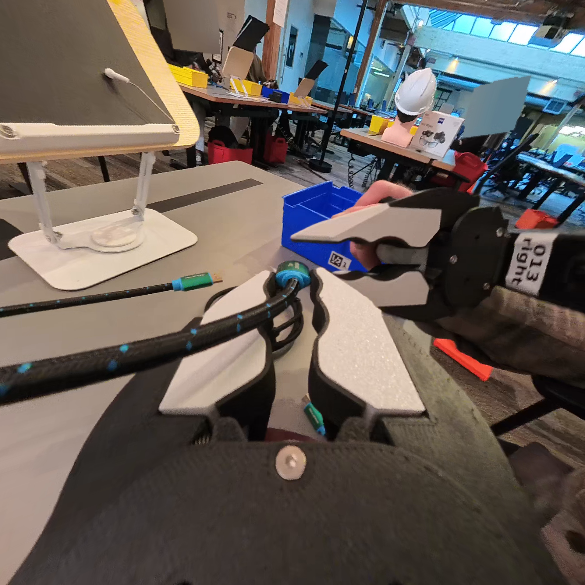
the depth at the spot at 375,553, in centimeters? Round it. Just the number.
4

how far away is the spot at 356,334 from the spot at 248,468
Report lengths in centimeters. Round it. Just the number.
5

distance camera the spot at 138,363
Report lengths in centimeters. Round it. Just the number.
6

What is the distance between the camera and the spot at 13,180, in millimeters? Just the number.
1760

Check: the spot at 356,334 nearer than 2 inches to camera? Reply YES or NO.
NO

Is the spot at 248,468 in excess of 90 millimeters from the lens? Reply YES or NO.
NO

